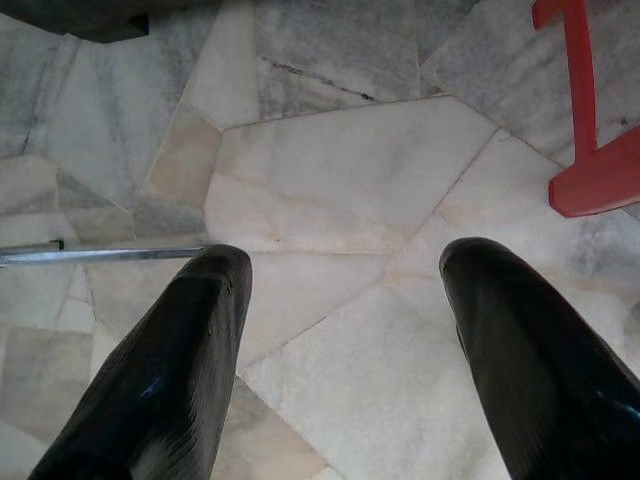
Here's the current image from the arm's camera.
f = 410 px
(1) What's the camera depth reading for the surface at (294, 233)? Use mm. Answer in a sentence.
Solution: The surface at (294, 233) sits about 744 mm away.
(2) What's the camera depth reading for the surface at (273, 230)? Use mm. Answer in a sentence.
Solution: The surface at (273, 230) sits about 755 mm away.
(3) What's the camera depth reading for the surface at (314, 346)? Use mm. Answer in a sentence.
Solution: The surface at (314, 346) sits about 741 mm away.
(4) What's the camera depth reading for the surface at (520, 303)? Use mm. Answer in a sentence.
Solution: The surface at (520, 303) sits about 70 mm away.
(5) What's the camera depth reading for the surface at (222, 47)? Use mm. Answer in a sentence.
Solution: The surface at (222, 47) sits about 775 mm away.
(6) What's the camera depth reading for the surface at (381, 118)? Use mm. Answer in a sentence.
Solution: The surface at (381, 118) sits about 693 mm away.
